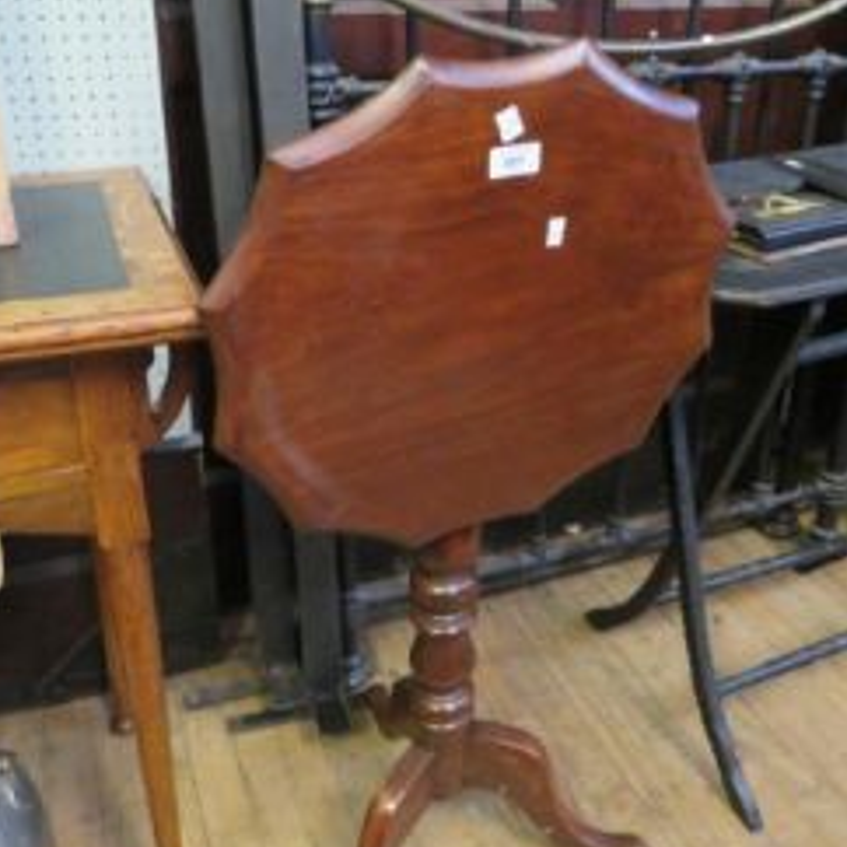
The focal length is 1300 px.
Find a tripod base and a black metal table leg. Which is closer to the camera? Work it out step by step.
Tripod base: at (446, 768), depth ≈ 137.9 cm
Black metal table leg: at (698, 614), depth ≈ 154.8 cm
Depths: 137.9 < 154.8
Answer: tripod base
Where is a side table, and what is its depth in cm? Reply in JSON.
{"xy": [75, 414], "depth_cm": 109.1}
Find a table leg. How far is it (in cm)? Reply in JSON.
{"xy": [134, 603], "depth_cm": 118.5}
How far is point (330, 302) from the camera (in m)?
1.000
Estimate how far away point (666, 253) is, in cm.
113.4
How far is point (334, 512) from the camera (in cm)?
111.8
